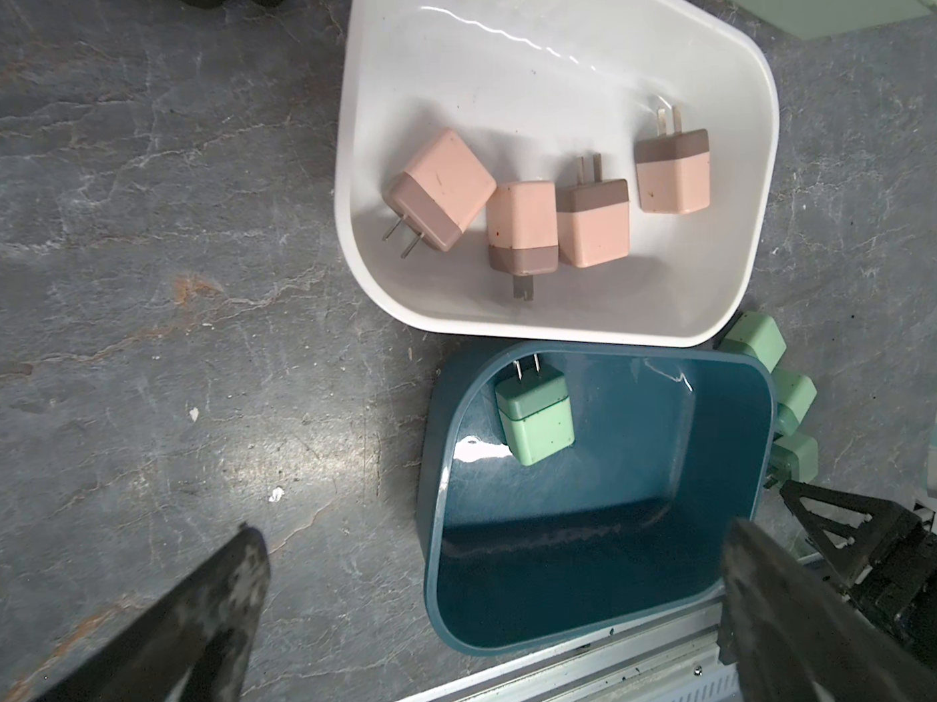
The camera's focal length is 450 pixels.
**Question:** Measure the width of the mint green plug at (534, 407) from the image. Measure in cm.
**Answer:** The mint green plug at (534, 407) is approximately 4.4 cm in width.

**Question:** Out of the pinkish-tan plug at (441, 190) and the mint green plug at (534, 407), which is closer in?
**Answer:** Between the pinkish-tan plug at (441, 190) and the mint green plug at (534, 407), the one more in the foreground is the pinkish-tan plug.

